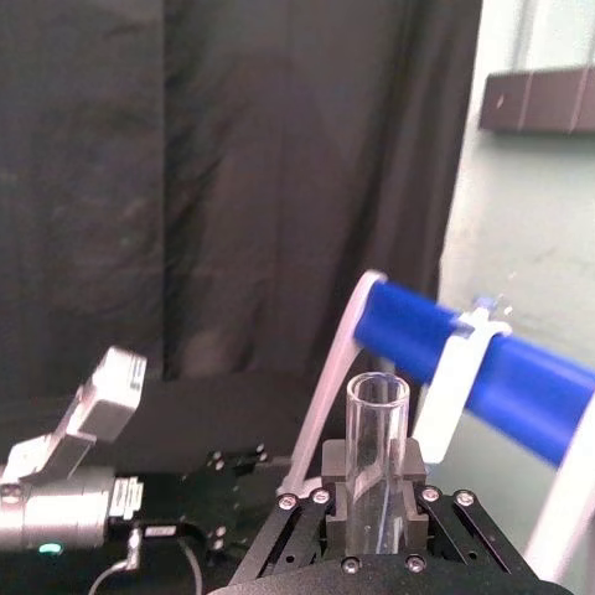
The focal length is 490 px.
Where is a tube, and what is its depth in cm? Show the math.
Location: (379, 420)
Endpoints: (346, 463), (402, 464)
Size in the image = √((402 − 346)² + (464 − 463)²) = 56 px
Physical size ≈ 1.6 cm
Distance = focal length × physical size / size in the image = 490 × 1.6 / 56 = 14.0 cm
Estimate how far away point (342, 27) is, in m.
0.747
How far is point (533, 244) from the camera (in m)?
0.787
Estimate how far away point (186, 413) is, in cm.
73.0
